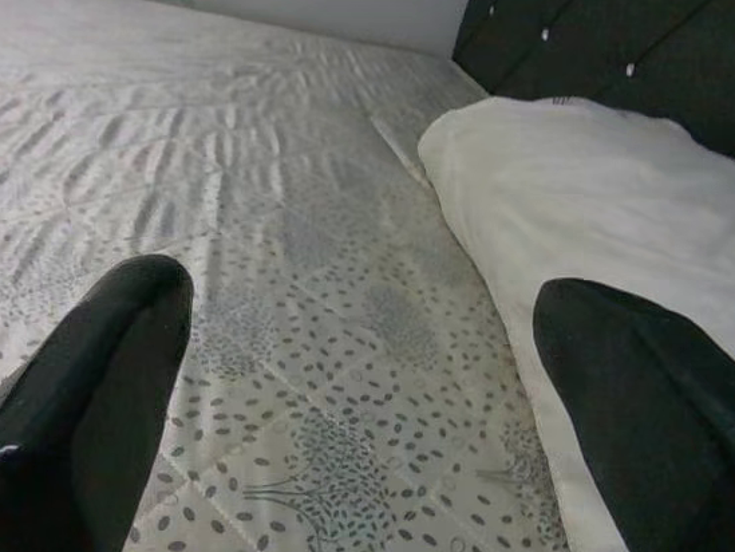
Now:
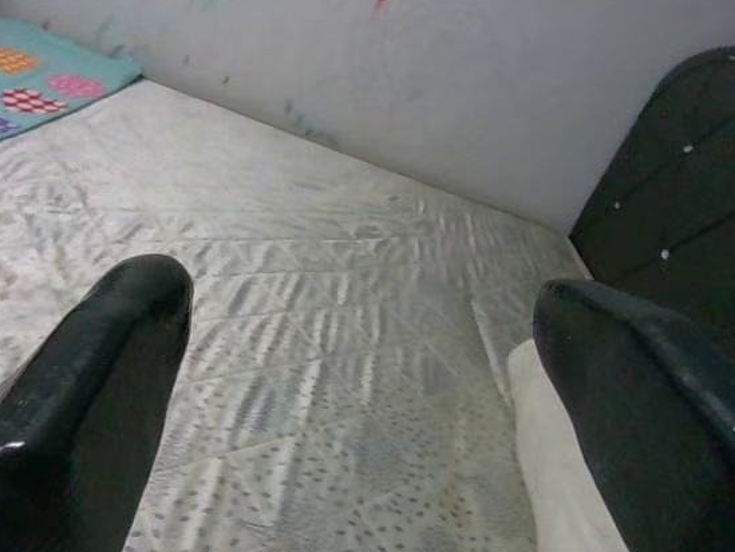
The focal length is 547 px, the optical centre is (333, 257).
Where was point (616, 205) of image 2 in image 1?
[491, 11]
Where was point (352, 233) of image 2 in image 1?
[229, 72]
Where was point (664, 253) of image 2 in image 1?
[544, 33]
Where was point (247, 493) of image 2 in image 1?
hidden
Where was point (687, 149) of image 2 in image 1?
out of view
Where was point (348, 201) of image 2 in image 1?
[218, 48]
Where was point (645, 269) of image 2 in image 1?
[530, 56]
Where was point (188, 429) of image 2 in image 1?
[77, 245]
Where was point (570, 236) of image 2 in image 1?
[453, 57]
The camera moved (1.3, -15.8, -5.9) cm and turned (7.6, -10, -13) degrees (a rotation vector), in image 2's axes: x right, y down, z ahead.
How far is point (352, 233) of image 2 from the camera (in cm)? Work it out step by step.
Match in image 1: (229, 72)
Lens distortion: small
Without the rotation = (229, 72) rotated by (-7.6, 10, 13) degrees = (361, 144)
Shift in y = 144 - 233 = -89 px
Pixels from centre = 144 - 257 = -113 px
Depth = (focal length × move down - pixels from centre × move ahead) / shift = (547 × (-15.8) - (-113) × (-5.9)) / (-89) = (-8642.6 - 666.7) / (-89) = -9309.3 / (-89) = 104.6 cm
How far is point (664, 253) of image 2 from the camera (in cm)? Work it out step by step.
Match in image 1: (544, 33)
Lens distortion: small
Without the rotation = (544, 33) rotated by (-7.6, 10, 13) degrees = (692, 163)
Shift in y = 163 - 253 = -90 px
Pixels from centre = 163 - 257 = -94 px
Depth = (focal length × move down - pixels from centre × move ahead) / shift = (547 × (-15.8) - (-94) × (-5.9)) / (-90) = (-8642.6 - 554.6) / (-90) = -9197.2 / (-90) = 102.2 cm
